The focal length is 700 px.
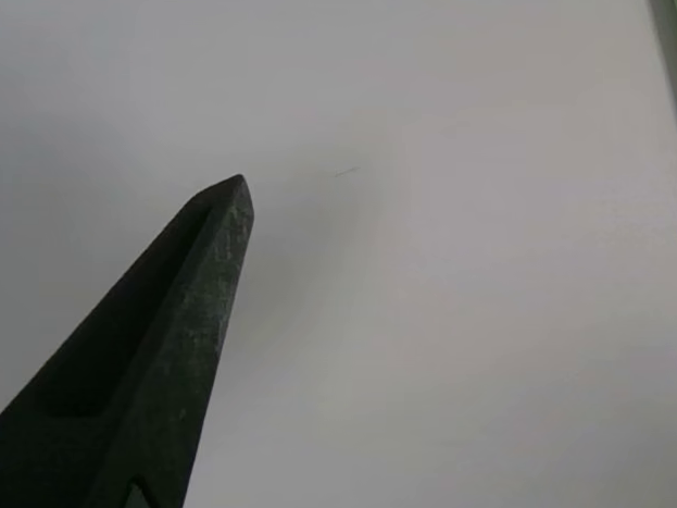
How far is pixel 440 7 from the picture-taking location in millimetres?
284

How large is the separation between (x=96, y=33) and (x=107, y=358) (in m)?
0.25

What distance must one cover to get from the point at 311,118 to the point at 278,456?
133mm

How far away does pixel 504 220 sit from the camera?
274 mm

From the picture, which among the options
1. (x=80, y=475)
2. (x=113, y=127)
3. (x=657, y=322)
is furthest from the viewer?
(x=113, y=127)

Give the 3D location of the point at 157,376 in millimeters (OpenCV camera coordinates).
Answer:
(-21, 14, 87)

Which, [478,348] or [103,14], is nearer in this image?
[478,348]

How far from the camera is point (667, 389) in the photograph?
261 millimetres

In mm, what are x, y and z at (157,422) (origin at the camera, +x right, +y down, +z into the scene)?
(-21, 20, 88)

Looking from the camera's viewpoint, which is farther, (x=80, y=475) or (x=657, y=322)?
(x=657, y=322)

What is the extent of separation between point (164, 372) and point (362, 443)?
19.6 cm

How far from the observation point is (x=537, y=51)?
0.28m

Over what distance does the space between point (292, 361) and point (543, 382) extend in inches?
3.86

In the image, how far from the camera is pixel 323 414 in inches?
10.92

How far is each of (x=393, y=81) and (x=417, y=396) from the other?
12.6cm

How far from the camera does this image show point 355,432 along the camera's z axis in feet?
0.90

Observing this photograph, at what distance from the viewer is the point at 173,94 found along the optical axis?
29.4cm

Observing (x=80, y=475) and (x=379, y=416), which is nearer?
(x=80, y=475)

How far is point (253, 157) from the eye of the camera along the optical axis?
28.8 centimetres

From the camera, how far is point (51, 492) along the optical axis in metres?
0.07

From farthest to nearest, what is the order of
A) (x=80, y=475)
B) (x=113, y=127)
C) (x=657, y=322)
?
1. (x=113, y=127)
2. (x=657, y=322)
3. (x=80, y=475)

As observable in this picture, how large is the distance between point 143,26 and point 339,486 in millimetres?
199

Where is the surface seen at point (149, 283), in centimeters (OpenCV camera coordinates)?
(-2.5, 0.4, 9.9)
